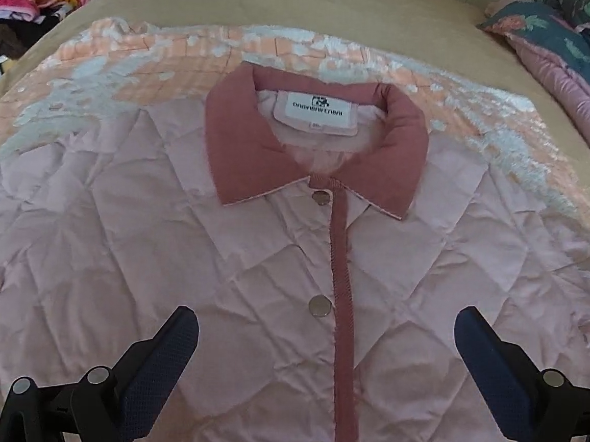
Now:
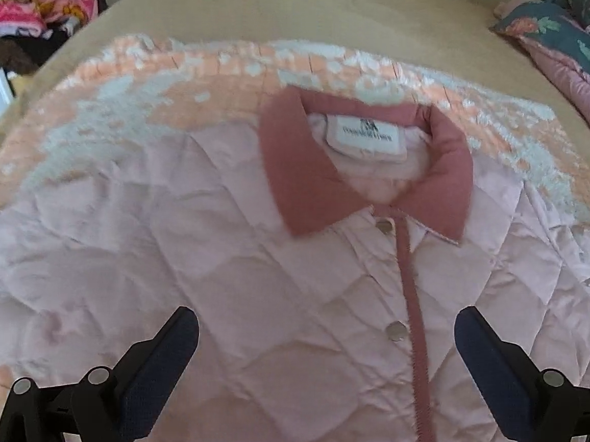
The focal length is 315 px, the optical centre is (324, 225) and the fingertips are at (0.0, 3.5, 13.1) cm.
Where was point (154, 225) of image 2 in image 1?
[96, 188]
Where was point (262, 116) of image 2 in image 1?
[212, 90]
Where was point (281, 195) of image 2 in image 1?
[217, 163]
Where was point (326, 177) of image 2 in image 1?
[266, 147]
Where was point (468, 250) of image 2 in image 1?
[414, 227]
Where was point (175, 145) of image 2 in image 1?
[129, 117]
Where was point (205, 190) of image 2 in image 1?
[148, 158]
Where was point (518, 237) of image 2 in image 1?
[475, 218]
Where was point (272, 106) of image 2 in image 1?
[224, 81]
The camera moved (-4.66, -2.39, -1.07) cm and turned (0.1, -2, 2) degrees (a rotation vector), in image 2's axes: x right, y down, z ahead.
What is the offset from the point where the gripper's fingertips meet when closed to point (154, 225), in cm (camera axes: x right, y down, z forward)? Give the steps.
Match in image 1: (96, 188)
Lens distortion: too large to triangulate
Estimated depth ≈ 23.2 cm
Right of the camera ≈ -14.0 cm
Down from the camera ≈ 0.0 cm
Offset = (right, down, depth) − fingertips = (-14.0, 0.0, 23.2) − (0.0, 3.5, 13.1) = (-14.0, -3.5, 10.1) cm
Between the fingers? no
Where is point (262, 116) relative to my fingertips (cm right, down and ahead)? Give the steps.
Match in image 1: (212, 90)
Lens distortion: too large to triangulate
Estimated depth ≈ 30.9 cm
Right of the camera ≈ -6.5 cm
Down from the camera ≈ -11.3 cm
Offset = (right, down, depth) − fingertips = (-6.5, -11.3, 30.9) − (0.0, 3.5, 13.1) = (-6.5, -14.8, 17.8) cm
Between the fingers? no
